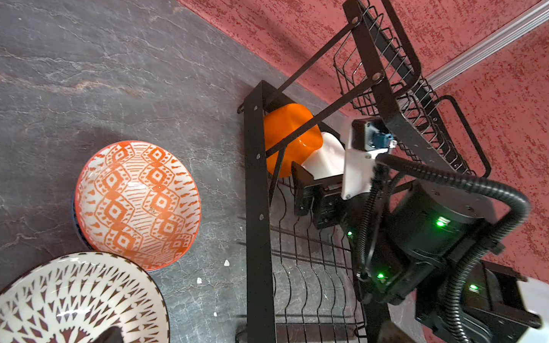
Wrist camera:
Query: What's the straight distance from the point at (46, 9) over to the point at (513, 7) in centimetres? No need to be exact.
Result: Approximately 96 centimetres.
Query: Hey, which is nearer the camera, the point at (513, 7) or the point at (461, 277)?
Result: The point at (461, 277), I think.
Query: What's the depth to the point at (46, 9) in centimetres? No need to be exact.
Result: 32 centimetres.
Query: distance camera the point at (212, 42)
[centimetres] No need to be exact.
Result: Roughly 54 centimetres from the viewpoint.
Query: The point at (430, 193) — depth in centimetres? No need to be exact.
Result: 23 centimetres.
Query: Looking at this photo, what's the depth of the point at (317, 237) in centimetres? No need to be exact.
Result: The depth is 52 centimetres.
